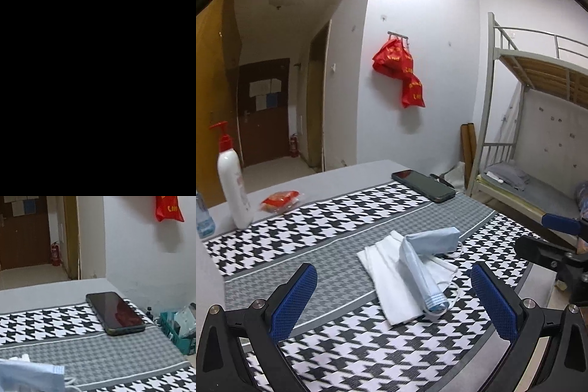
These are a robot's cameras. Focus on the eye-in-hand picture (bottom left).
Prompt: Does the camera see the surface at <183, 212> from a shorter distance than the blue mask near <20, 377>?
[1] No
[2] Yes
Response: [1] No

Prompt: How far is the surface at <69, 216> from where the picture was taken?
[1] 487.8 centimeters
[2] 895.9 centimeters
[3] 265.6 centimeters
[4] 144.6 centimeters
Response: [3] 265.6 centimeters

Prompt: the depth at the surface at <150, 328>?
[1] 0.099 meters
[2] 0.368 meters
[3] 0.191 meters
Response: [2] 0.368 meters

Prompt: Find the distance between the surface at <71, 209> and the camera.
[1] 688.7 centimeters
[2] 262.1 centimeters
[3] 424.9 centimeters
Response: [2] 262.1 centimeters

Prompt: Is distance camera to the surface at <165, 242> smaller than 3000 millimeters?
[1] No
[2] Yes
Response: [2] Yes

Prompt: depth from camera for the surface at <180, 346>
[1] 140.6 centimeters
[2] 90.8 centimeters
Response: [1] 140.6 centimeters

